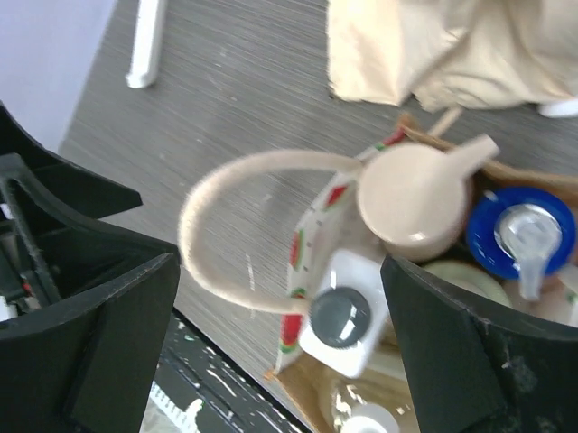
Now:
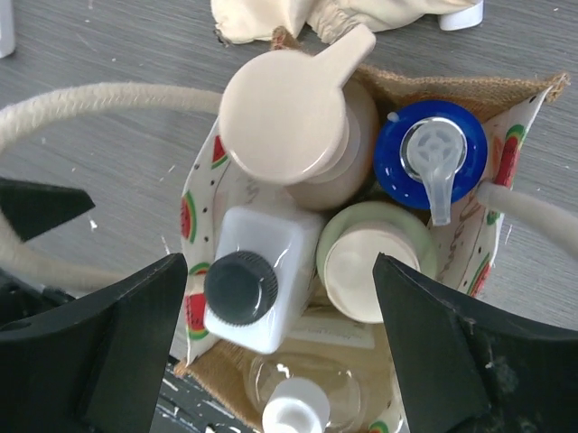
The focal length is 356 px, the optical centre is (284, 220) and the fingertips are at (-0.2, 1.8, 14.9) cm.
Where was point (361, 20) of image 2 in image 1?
[465, 99]
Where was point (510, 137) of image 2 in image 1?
out of view
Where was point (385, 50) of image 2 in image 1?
[481, 124]
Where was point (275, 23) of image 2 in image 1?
[382, 89]
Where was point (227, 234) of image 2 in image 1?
[334, 270]
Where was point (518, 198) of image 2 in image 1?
out of view
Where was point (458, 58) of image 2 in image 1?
[554, 140]
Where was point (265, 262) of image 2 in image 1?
[364, 299]
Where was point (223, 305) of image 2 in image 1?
[324, 328]
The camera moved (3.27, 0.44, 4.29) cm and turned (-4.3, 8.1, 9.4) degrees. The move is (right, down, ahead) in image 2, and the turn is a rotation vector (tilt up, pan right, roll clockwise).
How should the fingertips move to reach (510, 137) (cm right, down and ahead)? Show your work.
In image 1: out of view, so can't triangulate
Estimated depth ≈ 16.2 cm
Right of the camera ≈ 10.5 cm
Down from the camera ≈ -3.8 cm
Offset = (right, down, depth) - fingertips = (10.5, -3.8, 16.2) - (-0.2, 1.8, 14.9) = (10.7, -5.6, 1.3) cm
Between the fingers? no
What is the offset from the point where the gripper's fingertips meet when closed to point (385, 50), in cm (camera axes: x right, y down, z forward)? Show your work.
In image 1: (481, 124)
Lens distortion: small
Corrected for the turn = (481, 124) rotated by (4.3, -8.1, -9.4) degrees = (405, 76)
Parallax in y = 76 - 50 = 26 px
Pixels from centre = 76 - 220 = -144 px
Depth = (focal length · move down - pixels from centre · move ahead) / parallax = (356 · 0.44 - (-144) · 4.29) / 26 = (156.64 - (-617.76)) / 26 = 774.4 / 26 = 29.8 cm
Right of the camera ≈ 8.5 cm
Down from the camera ≈ -14.4 cm
Offset = (right, down, depth) - fingertips = (8.5, -14.4, 29.8) - (-0.2, 1.8, 14.9) = (8.7, -16.2, 14.9) cm
Between the fingers? no
